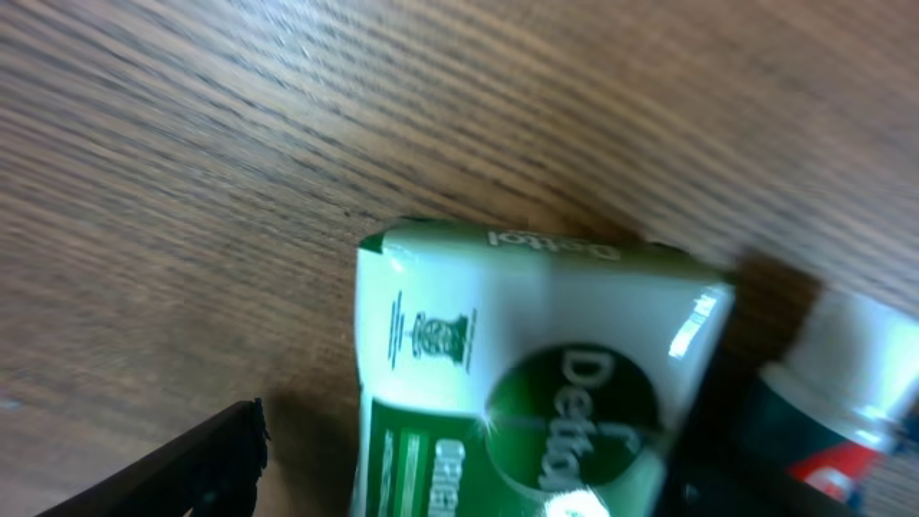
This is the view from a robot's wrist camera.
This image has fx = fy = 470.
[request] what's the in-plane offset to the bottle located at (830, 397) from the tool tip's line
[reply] Right: 7.2 centimeters / up: 0.9 centimeters.
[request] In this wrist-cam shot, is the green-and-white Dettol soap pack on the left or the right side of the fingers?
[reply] Right.
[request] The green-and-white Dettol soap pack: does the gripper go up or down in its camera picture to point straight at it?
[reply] Up.
